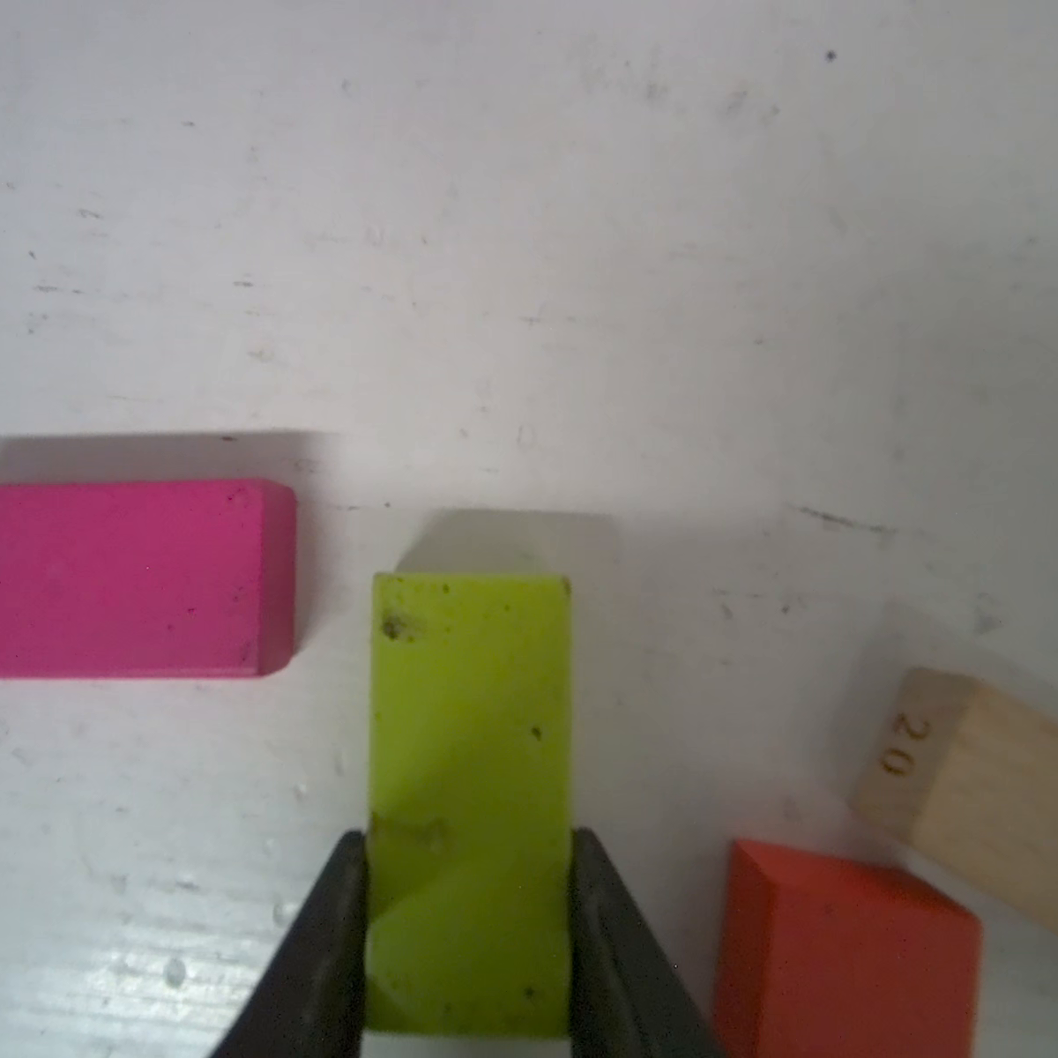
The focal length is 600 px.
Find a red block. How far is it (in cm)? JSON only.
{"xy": [844, 951], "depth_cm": 8.2}
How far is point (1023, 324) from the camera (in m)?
0.103
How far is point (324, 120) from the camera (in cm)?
11.1
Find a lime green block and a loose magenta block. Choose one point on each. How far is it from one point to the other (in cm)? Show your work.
Lime green block: pixel (469, 732), depth ≈ 8.6 cm
Loose magenta block: pixel (84, 577), depth ≈ 9.1 cm
Difference across the image ≈ 6.3 cm
Depth difference = 9.1 − 8.6 = 0.5 cm
Total distance = √(difference across the image² + depth difference²) = √(6.3² + 0.5²) = 6.3 cm
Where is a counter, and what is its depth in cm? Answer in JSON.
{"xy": [451, 275], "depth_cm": 10.7}
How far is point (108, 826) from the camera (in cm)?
10.2
